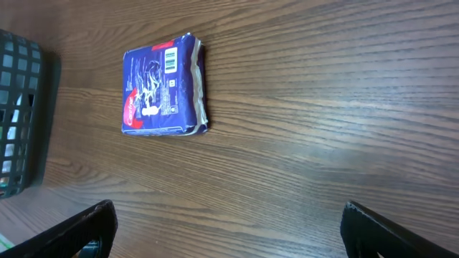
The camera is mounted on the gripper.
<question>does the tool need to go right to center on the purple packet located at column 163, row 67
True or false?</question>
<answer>False.</answer>
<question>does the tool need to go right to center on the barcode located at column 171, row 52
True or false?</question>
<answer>False.</answer>
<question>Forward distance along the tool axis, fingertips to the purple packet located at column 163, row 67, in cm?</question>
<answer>23.9</answer>
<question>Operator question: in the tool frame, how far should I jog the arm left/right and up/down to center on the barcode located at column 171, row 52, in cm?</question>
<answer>7.5 to the left, 3.5 up</answer>
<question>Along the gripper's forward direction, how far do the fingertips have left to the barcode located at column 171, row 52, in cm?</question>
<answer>24.3</answer>
